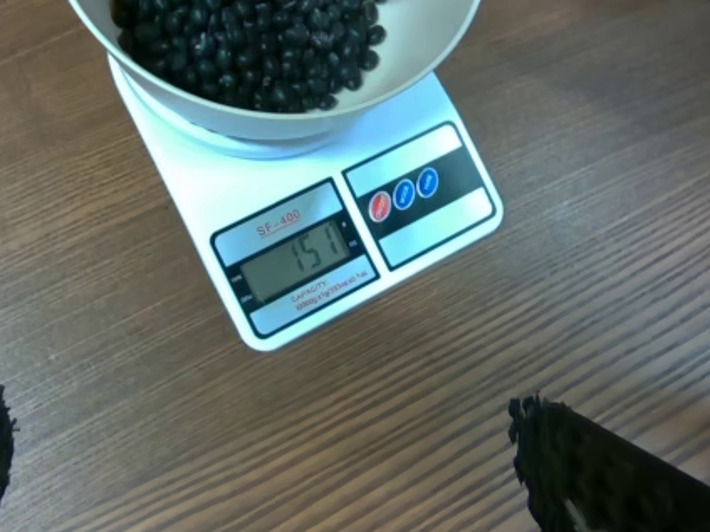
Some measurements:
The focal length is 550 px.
How wide must the gripper open to fit around the display at (314, 250)? Give it in inches.
0.8 inches

What size is the display at (314, 250) along its longest edge? Give it in inches.
2.0 inches

How far does the white kitchen scale lie from the point of view of this shot? Give it in inches.
10.5 inches

